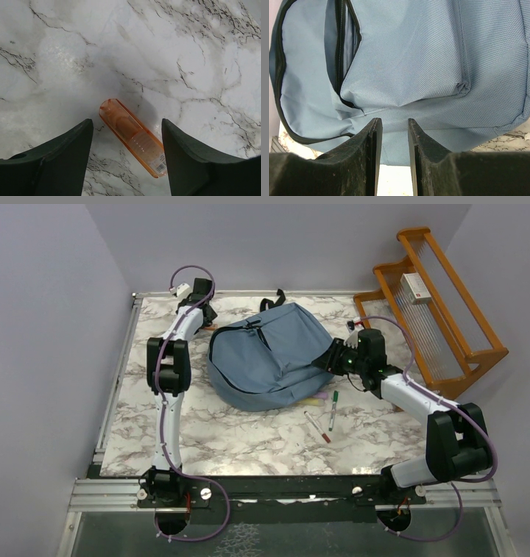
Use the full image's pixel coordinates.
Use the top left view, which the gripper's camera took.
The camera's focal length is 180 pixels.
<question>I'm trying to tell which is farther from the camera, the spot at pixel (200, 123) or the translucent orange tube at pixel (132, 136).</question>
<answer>the spot at pixel (200, 123)</answer>
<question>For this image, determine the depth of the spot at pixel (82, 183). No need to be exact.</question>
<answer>12 cm</answer>
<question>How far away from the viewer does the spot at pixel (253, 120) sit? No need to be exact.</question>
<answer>18 cm</answer>
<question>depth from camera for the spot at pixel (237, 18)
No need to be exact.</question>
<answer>16 cm</answer>
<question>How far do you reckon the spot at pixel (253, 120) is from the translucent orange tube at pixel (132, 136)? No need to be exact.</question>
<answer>13 cm</answer>
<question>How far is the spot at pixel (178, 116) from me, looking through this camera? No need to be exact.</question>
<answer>17 cm</answer>
